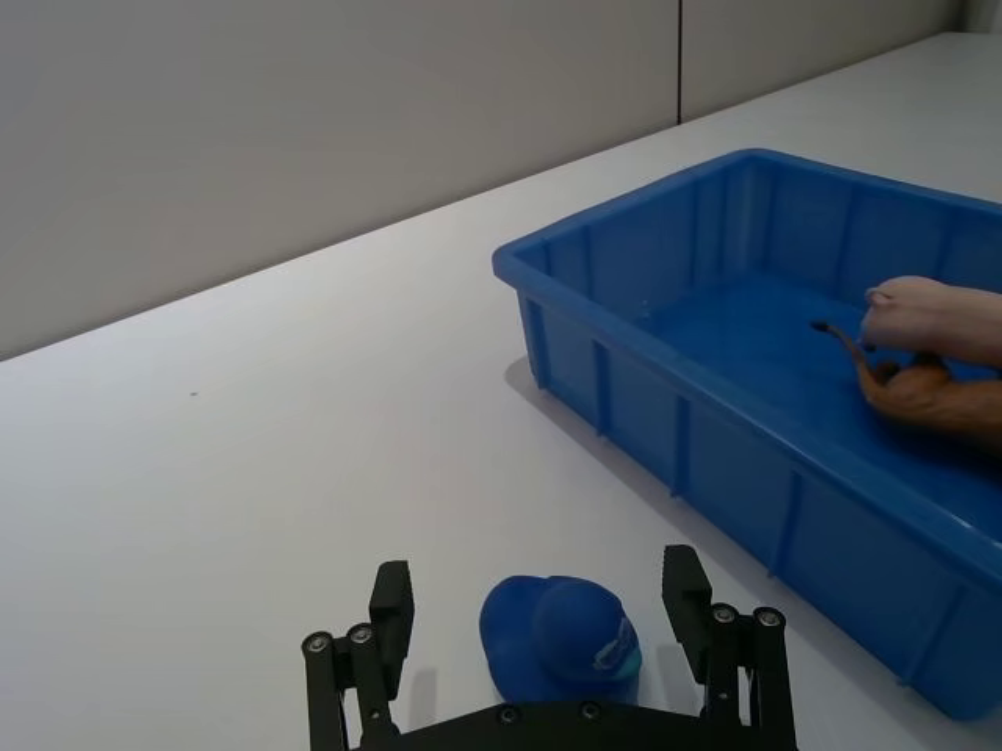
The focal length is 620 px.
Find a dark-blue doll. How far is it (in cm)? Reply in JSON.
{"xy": [559, 636], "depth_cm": 17.2}
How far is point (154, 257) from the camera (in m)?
0.435
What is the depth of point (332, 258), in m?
0.465
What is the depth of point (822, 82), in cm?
66.5
